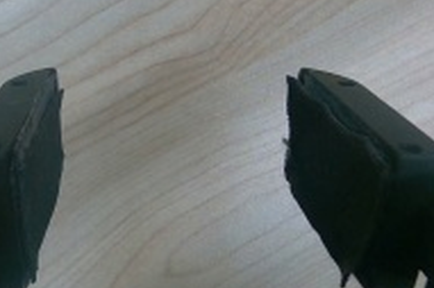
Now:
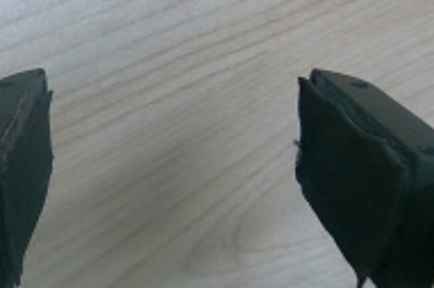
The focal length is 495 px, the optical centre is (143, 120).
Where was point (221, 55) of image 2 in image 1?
hidden
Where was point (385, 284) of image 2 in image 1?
on the gripper
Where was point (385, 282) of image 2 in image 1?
on the gripper
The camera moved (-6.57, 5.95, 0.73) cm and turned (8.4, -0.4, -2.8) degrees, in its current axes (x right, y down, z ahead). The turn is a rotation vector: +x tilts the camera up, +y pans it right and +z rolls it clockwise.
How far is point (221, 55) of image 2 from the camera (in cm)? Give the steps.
Match in image 1: hidden, so can't triangulate
Depth by eye ~ 14.5 cm
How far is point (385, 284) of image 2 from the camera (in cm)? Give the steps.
Match in image 1: it moves with the camera, so can't triangulate
Depth by eye ~ 8.1 cm
